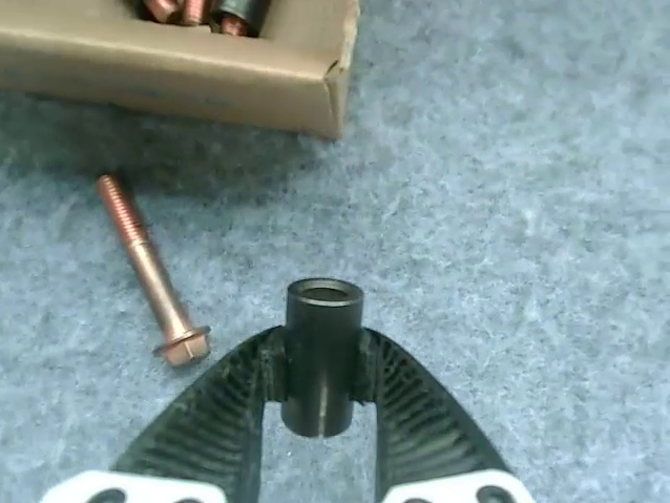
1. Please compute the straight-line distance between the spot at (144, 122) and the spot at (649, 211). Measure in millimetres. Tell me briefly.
Somewhere around 185mm.
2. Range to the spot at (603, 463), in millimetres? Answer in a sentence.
It's roughly 161mm from the lens.
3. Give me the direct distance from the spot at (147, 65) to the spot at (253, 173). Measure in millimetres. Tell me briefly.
Best guess: 55mm.
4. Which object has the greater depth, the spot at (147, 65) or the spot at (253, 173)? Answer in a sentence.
The more distant is the spot at (253, 173).
